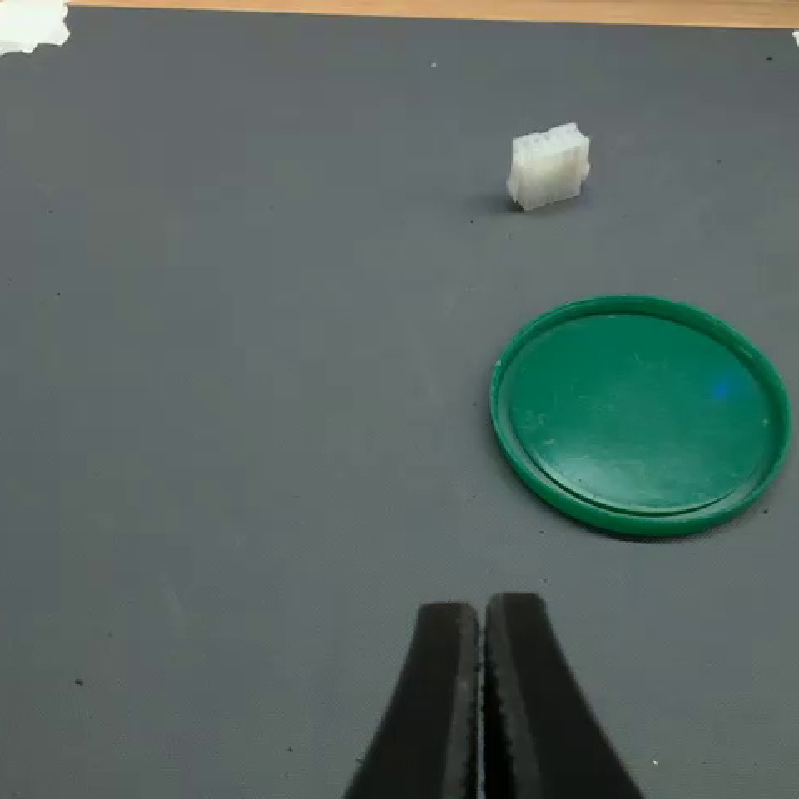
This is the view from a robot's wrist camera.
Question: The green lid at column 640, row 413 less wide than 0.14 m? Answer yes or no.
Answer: yes

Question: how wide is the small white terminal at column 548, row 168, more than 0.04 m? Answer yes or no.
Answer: no

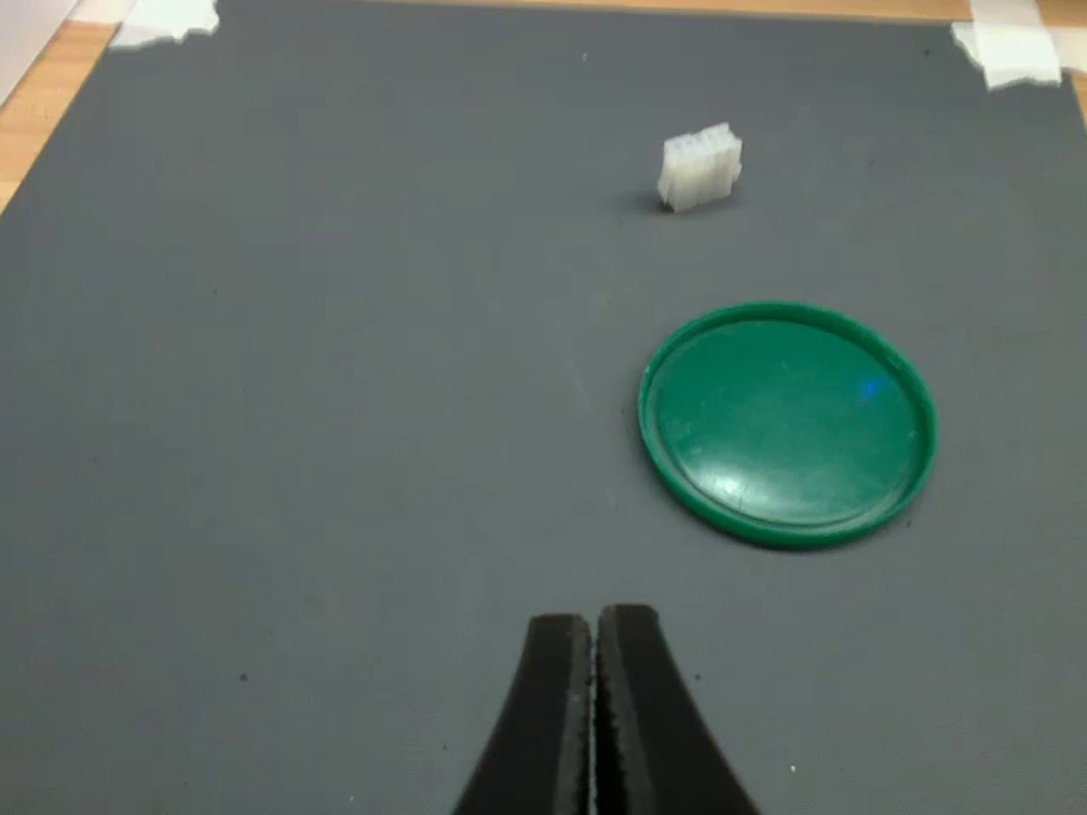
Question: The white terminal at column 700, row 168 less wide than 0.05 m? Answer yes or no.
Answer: yes

